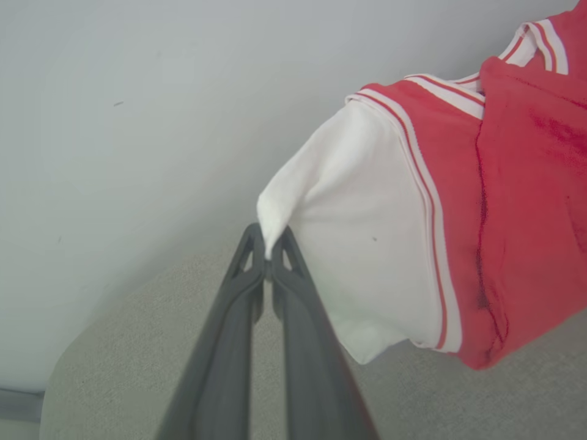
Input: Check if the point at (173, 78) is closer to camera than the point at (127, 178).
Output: yes
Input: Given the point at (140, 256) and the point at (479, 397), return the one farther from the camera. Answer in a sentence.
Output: As for the point at (140, 256) and the point at (479, 397), the farther away is the point at (140, 256).
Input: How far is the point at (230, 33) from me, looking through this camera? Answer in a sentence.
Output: Looking through the camera, the point at (230, 33) is about 0.350 m away.
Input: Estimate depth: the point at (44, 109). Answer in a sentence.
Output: The point at (44, 109) sits 0.328 m from the camera.
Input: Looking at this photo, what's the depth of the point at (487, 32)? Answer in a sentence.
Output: The distance between the lens and the point at (487, 32) is 0.485 m.
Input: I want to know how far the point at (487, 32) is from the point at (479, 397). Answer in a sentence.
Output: In the real scene, the point at (487, 32) and the point at (479, 397) are separated by 0.546 m, point to point.
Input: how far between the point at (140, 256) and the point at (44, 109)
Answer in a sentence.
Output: Between the point at (140, 256) and the point at (44, 109), the distance is 0.247 m.
